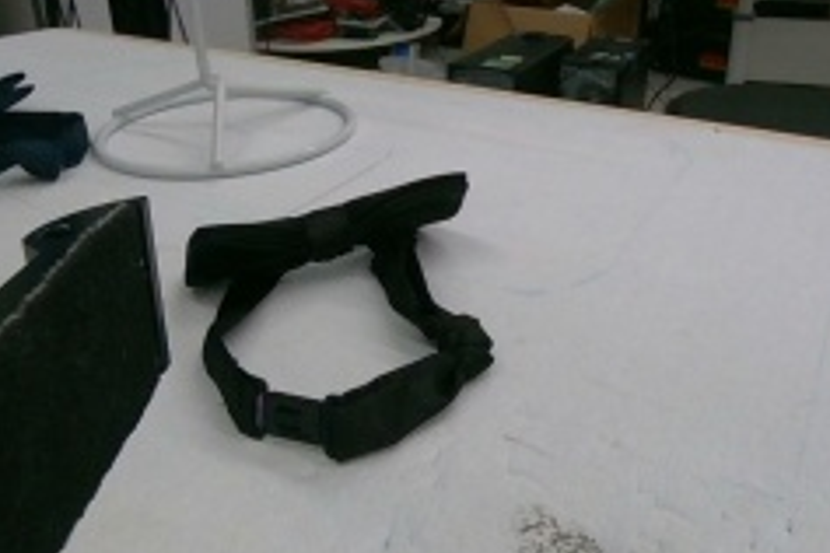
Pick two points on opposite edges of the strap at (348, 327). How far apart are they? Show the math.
Actual size ≈ 6.9 cm
Opposite edges: (203, 359), (439, 308)
Apparent size = √((439 - 203)² + (359 - 308)²) = 241 px
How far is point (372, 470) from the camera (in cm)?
18.3
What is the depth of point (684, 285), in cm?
25.9
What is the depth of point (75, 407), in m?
0.077
